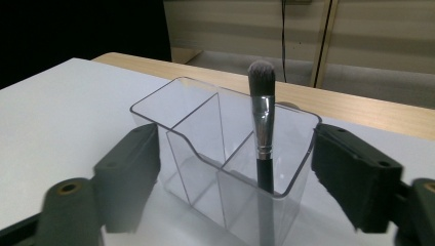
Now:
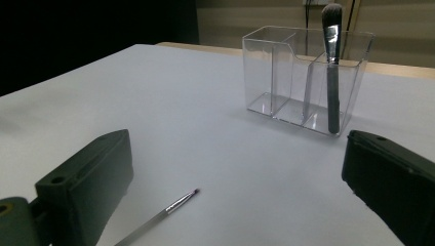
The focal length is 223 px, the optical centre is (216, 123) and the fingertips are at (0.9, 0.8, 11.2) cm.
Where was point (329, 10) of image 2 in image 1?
[257, 72]
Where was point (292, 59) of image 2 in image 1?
[195, 157]
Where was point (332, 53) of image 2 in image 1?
[262, 140]
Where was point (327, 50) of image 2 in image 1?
[257, 133]
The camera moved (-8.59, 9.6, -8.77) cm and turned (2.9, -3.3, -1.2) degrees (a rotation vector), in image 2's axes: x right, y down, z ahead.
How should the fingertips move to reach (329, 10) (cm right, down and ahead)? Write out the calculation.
In image 1: (257, 72)
Lens distortion: small
Corrected for the turn = (257, 72) rotated by (-2.9, 3.3, 1.2) degrees = (271, 84)
Disparity in y = 84 - 10 = 74 px
Pixels from centre = 84 - 123 = -39 px
Depth = (focal length * move down - pixels from centre * move ahead) / disparity = (223 * 9.6 - (-39) * (-8.77)) / 74 = (2140.8 - 342.03) / 74 = 1798.77 / 74 = 24.3 cm
Right of the camera ~ 12.5 cm
Down from the camera ~ -12.4 cm
Offset = (right, down, depth) - fingertips = (12.5, -12.4, 24.3) - (0.9, 0.8, 11.2) = (11.6, -13.2, 13.1) cm
Between the fingers? no
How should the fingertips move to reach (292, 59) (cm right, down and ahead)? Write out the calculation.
In image 1: (195, 157)
Lens distortion: small
Corrected for the turn = (195, 157) rotated by (-2.9, 3.3, 1.2) degrees = (207, 168)
Disparity in y = 168 - 59 = 109 px
Pixels from centre = 168 - 123 = 45 px
Depth = (focal length * move down - pixels from centre * move ahead) / disparity = (223 * 9.6 - 45 * (-8.77)) / 109 = (2140.8 - (-394.65)) / 109 = 2535.45 / 109 = 23.3 cm
Right of the camera = (x - centre x) * depth / focal length = (292 - 216) * 23.3 / 223 = 7.9 cm
Down from the camera = (y - centre y) * depth / focal length = (59 - 123) * 23.3 / 223 = -6.7 cm
Offset = (right, down, depth) - fingertips = (7.9, -6.7, 23.3) - (0.9, 0.8, 11.2) = (7.0, -7.5, 12.1) cm
Between the fingers? no
